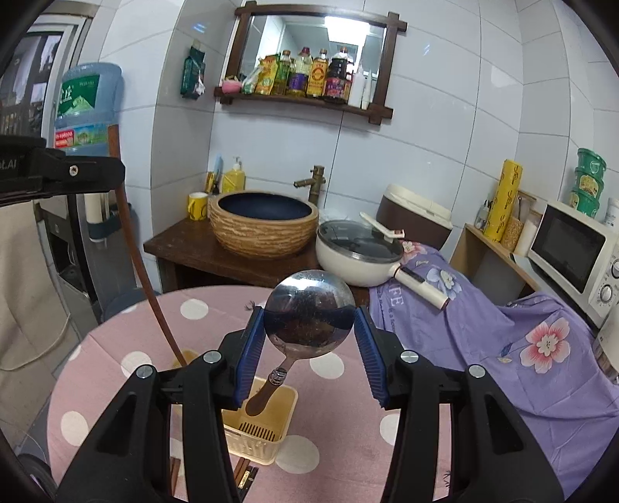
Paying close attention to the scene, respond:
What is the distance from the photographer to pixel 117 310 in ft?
2.29

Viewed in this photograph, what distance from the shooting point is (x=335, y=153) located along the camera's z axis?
0.95 meters

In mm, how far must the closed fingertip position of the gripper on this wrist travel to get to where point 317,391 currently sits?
331

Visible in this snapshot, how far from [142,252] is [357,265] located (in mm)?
836

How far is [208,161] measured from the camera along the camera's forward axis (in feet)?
3.38

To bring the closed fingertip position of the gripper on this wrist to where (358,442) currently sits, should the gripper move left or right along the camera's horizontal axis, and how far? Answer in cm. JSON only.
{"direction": "right", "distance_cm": 7.9}

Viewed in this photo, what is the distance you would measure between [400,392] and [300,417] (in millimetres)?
352

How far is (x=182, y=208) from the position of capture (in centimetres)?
92.6

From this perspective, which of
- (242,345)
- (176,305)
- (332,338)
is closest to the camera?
(242,345)

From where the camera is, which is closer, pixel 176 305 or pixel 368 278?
pixel 176 305

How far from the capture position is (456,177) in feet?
2.97

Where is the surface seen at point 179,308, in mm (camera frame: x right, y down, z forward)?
(-307, 139, 491)

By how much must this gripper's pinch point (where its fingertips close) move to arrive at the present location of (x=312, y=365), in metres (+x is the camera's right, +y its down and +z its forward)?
(0.005, 0.191, 0.301)

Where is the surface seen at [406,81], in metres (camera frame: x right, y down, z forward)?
(0.419, -0.721, 0.767)

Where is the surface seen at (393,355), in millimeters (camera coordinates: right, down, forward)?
(31, 39, 78)

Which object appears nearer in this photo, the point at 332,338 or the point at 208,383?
the point at 208,383

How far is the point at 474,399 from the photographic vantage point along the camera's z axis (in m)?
0.05

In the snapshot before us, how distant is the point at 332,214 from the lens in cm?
107.0

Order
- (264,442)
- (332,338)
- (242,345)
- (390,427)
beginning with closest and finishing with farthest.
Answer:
(242,345), (332,338), (264,442), (390,427)

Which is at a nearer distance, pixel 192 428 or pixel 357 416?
pixel 192 428

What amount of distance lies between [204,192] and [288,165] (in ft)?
1.40

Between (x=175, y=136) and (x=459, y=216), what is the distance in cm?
128.9

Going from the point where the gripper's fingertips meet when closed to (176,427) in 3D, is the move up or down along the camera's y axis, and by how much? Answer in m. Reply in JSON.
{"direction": "down", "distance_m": 0.241}

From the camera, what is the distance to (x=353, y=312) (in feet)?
0.39

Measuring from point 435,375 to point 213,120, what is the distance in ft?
3.95

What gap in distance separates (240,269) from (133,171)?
566 mm

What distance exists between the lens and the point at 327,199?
1.04 meters
